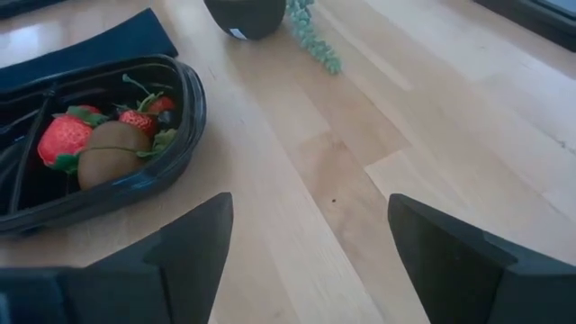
### how far is the tupperware at (109, 193) off the gripper centerline, left or right? Measure in meters.
0.132 m to the left

### What's the distance from my viewpoint to the tupperware at (109, 193)? Measure in meters.
0.198 m

### would 0.05 m of forward travel leave the gripper short of the brown kiwi at (112, 152)
(Y/N)
Y

### lateral offset of the brown kiwi at (112, 152) from the gripper fingers? Measure in meters.
0.143 m to the left

